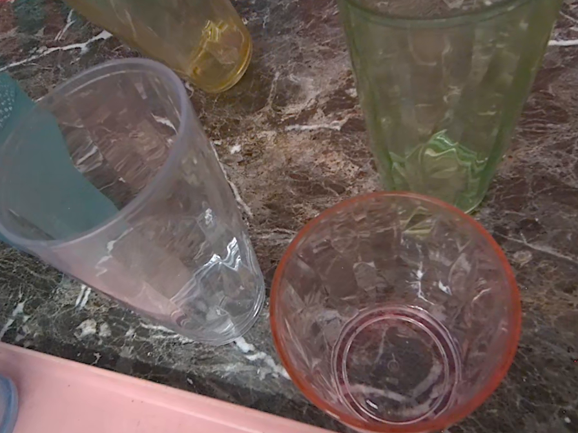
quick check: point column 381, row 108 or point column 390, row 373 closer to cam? point column 381, row 108
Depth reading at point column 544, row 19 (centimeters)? 15.4
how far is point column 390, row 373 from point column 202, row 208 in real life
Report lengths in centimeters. 12.8
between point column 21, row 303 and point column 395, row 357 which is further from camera point column 21, row 303
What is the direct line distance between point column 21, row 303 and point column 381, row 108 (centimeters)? 28.7
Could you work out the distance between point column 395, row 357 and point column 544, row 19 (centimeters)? 15.2
